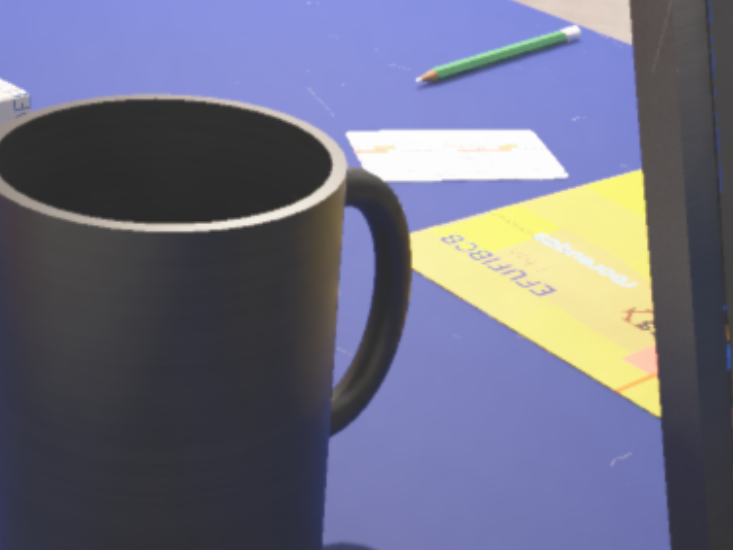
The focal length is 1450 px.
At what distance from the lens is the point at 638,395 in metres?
0.452

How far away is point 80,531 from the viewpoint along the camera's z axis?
31.5 centimetres

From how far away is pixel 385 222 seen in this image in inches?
14.34

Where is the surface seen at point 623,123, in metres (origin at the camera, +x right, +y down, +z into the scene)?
(0.121, -0.072, 0.678)

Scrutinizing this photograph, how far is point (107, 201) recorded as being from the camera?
353 mm

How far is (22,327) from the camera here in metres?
0.301

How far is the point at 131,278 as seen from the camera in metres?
0.286

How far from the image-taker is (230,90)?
679 mm

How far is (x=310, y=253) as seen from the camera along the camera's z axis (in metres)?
0.302

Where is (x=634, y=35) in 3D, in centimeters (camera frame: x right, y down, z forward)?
(4.1, -3.7, 22.1)

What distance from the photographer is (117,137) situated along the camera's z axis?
34.7cm

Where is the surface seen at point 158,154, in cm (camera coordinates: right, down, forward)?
(-4.9, -2.9, 35.2)
